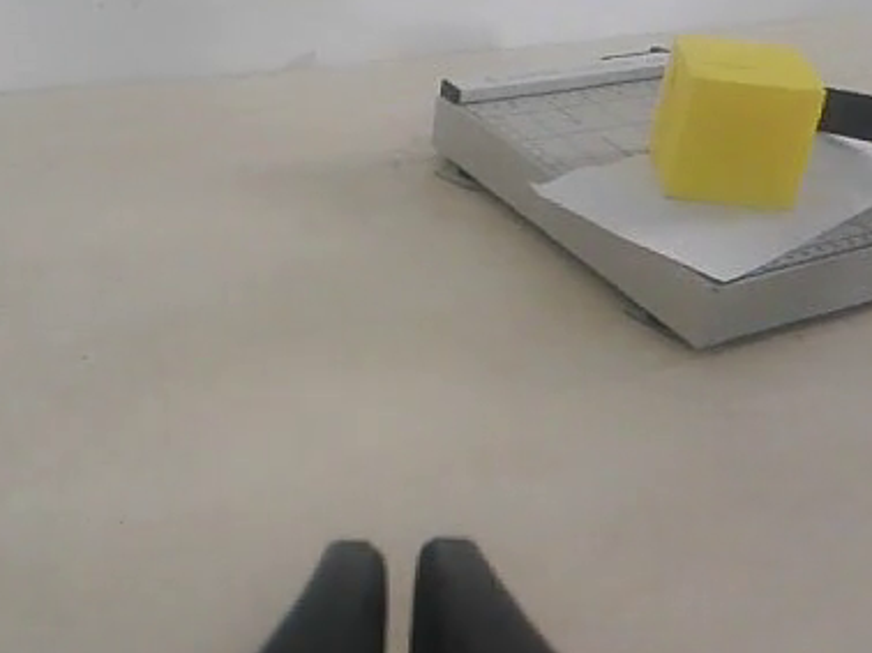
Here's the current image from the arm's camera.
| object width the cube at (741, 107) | 73 mm. |
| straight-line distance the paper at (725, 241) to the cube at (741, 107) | 63 mm. |
